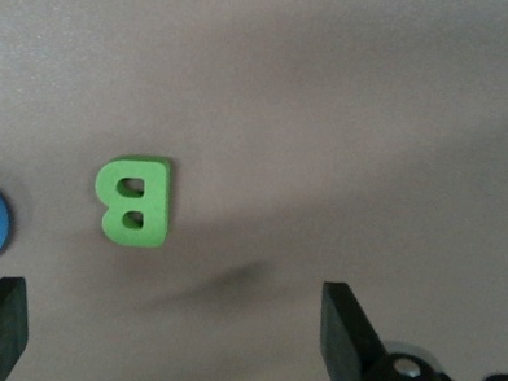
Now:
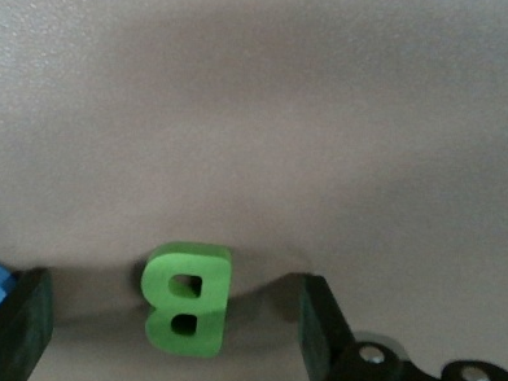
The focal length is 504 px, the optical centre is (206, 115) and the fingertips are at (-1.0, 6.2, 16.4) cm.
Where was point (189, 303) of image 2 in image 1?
[135, 201]
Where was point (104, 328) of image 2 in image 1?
[71, 229]
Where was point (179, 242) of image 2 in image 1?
[126, 155]
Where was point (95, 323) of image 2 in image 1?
[59, 222]
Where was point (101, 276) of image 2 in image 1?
[64, 184]
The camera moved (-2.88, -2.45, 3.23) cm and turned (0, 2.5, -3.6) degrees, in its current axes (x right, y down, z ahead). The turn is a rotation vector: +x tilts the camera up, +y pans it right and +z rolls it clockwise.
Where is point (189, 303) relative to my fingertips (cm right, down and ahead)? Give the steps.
Match in image 1: (135, 201)
Lens distortion: small
Corrected for the turn = (135, 201) rotated by (0, -2.5, 3.6) degrees = (107, 196)
Shift in y = 196 - 303 = -107 px
Pixels from centre = 196 - 115 = 81 px
Depth = (focal length × move down - pixels from centre × move ahead) / shift = (504 × (-2.45) - 81 × 3.23) / (-107) = (-1234.8 - 261.63) / (-107) = -1496.43 / (-107) = 14.0 cm
Right of the camera = (x - centre x) × depth / focal length = (189 - 206) × 14.0 / 504 = -0.5 cm
Down from the camera = (y - centre y) × depth / focal length = (303 - 115) × 14.0 / 504 = 5.2 cm
From the fingertips = (right, down, depth) - fingertips = (-0.5, 5.2, 14.0) - (-1.0, 6.2, 16.4) = (0.5, -1.0, -2.4) cm
Between the fingers? maybe
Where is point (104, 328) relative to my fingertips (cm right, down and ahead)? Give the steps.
Match in image 1: (71, 229)
Lens distortion: small
Corrected for the turn = (71, 229) rotated by (0, -2.5, 3.6) degrees = (40, 221)
Shift in y = 221 - 328 = -107 px
Pixels from centre = 221 - 115 = 106 px
Depth = (focal length × move down - pixels from centre × move ahead) / shift = (504 × (-2.45) - 106 × 3.23) / (-107) = (-1234.8 - 342.38) / (-107) = -1577.18 / (-107) = 14.7 cm
Right of the camera = (x - centre x) × depth / focal length = (104 - 206) × 14.7 / 504 = -3.0 cm
Down from the camera = (y - centre y) × depth / focal length = (328 - 115) × 14.7 / 504 = 6.2 cm
From the fingertips = (right, down, depth) - fingertips = (-3.0, 6.2, 14.7) - (-1.0, 6.2, 16.4) = (-2.0, 0.0, -1.7) cm
Between the fingers? yes
